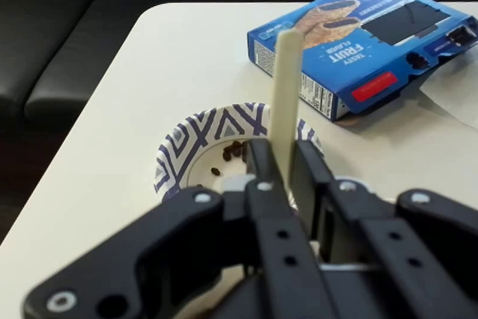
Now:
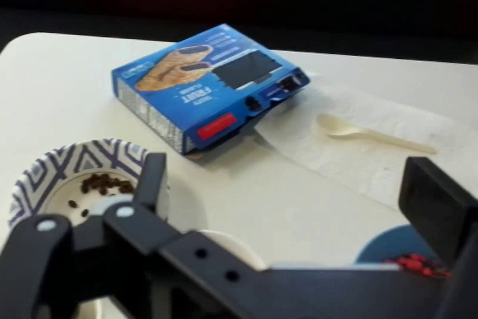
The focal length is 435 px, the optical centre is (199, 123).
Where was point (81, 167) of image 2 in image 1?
[222, 133]
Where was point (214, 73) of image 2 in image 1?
[365, 29]
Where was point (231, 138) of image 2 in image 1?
[391, 101]
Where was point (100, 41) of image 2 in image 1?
[231, 6]
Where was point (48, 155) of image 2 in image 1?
[189, 120]
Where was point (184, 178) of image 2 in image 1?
[337, 146]
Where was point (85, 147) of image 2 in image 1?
[226, 111]
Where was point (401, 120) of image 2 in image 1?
out of view
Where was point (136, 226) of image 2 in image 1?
on the gripper
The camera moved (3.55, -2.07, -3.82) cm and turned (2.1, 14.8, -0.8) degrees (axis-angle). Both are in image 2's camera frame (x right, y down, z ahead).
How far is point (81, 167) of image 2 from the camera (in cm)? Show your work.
Same point in image 1: (222, 133)
Lens distortion: small
Corrected for the turn = (222, 133) rotated by (-2.1, -14.8, 0.8) degrees = (108, 149)
Disparity in x = 108 - 81 = 27 px
Pixels from centre = 108 - 199 = -91 px
Depth = (focal length * move right - pixels from centre * move ahead) / disparity = (435 * 3.55 - (-91) * (-3.82)) / 27 = (1544.25 - 347.62) / 27 = 1196.63 / 27 = 44.3 cm
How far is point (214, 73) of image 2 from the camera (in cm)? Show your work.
Same point in image 1: (365, 29)
Lens distortion: small
Corrected for the turn = (365, 29) rotated by (-2.1, -14.8, 0.8) degrees = (246, 52)
Disparity in x = 246 - 214 = 32 px
Pixels from centre = 246 - 199 = 47 px
Depth = (focal length * move right - pixels from centre * move ahead) / disparity = (435 * 3.55 - 47 * (-3.82)) / 32 = (1544.25 - (-179.54)) / 32 = 1723.79 / 32 = 53.9 cm
